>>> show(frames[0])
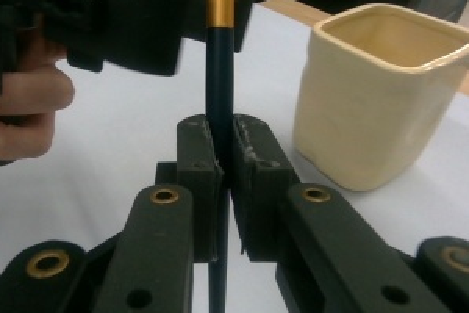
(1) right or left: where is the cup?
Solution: right
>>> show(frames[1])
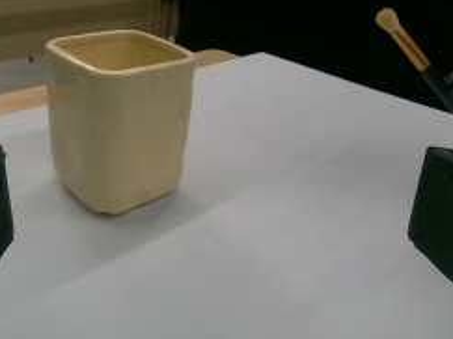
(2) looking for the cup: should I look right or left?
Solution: left
